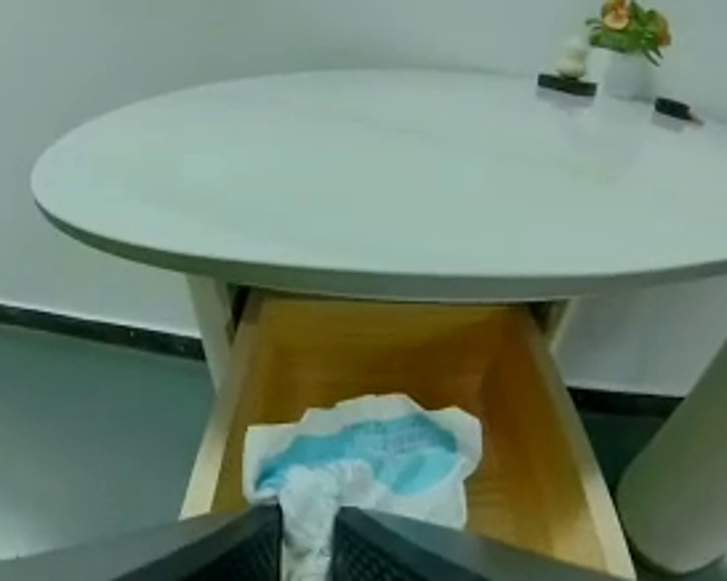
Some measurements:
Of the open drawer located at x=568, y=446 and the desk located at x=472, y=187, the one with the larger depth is the open drawer.
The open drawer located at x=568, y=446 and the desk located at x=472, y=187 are 150 millimetres apart.
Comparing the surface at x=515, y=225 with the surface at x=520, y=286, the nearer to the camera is the surface at x=520, y=286.
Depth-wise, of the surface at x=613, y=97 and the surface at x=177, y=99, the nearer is the surface at x=177, y=99.
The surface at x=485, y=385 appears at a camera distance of 327 millimetres.
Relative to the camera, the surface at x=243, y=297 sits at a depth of 281 millimetres.
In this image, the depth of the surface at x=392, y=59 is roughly 598 millimetres.
